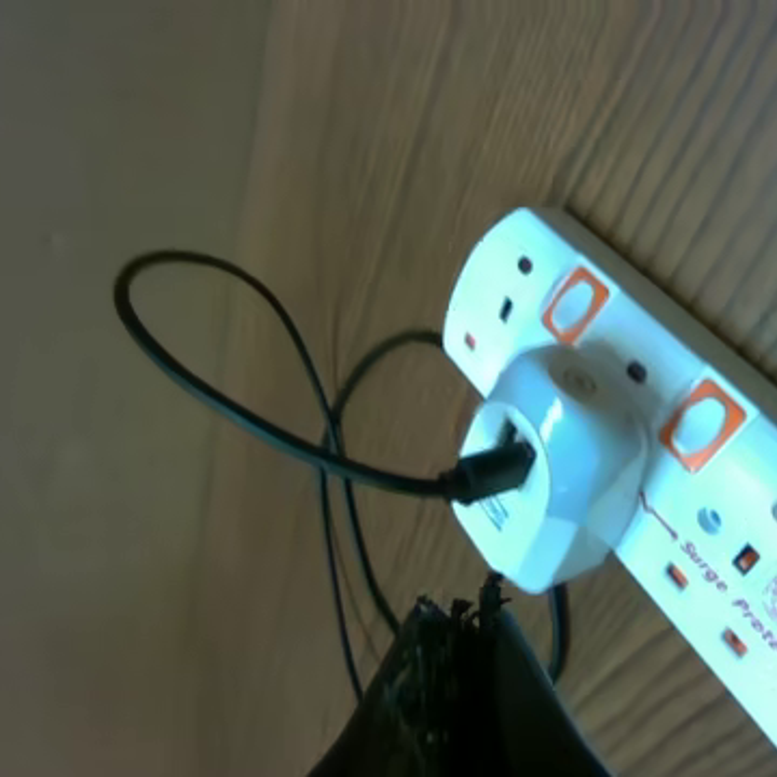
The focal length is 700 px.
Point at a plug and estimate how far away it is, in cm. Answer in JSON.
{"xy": [549, 527], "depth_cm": 19.2}
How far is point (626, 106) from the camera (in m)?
0.23
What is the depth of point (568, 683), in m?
0.29
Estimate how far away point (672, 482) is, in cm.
19.7
